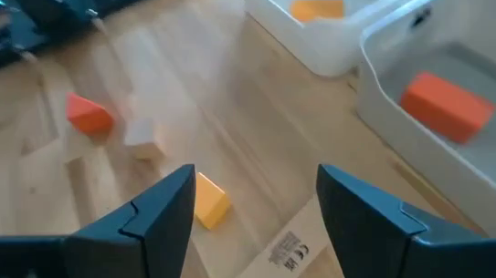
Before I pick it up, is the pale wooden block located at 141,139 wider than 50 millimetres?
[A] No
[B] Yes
A

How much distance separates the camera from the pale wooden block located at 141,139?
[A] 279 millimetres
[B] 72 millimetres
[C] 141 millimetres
A

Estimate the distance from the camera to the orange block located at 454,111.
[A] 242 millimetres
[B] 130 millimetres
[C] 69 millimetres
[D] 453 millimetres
A

